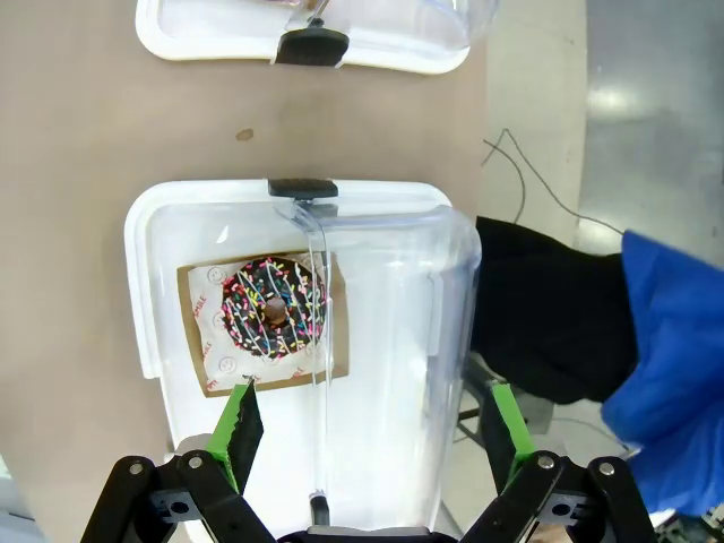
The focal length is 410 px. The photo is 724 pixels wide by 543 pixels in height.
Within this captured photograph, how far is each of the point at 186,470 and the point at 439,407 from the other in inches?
8.64

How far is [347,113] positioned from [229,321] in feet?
0.709

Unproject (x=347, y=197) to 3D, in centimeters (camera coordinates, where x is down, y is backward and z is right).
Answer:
(-7.3, -35.7, -1.3)

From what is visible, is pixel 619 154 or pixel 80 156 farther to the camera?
pixel 619 154

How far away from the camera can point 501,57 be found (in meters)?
1.226

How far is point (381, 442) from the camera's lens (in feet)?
1.535

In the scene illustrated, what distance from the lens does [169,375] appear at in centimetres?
36.2

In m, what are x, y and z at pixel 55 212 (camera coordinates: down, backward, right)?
(-0.063, -0.302, -0.284)

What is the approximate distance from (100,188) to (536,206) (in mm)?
1466

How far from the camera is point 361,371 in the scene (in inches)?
16.80

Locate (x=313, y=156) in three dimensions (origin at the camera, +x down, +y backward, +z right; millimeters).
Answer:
(-112, -361, -44)

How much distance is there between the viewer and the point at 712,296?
1.145 ft

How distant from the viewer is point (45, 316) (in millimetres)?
323

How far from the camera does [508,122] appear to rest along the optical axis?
1298mm

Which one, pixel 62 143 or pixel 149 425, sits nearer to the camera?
pixel 62 143

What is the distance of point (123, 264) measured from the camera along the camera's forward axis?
13.22 inches

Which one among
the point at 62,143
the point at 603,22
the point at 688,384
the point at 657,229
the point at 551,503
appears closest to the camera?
the point at 551,503

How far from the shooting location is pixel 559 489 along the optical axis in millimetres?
85

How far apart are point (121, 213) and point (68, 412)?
0.767 ft

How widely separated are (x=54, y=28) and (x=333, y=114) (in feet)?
0.959

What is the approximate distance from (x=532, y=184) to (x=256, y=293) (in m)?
1.343

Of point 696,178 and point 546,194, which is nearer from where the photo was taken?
point 546,194

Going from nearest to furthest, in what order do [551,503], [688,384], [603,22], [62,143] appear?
[551,503] < [62,143] < [688,384] < [603,22]
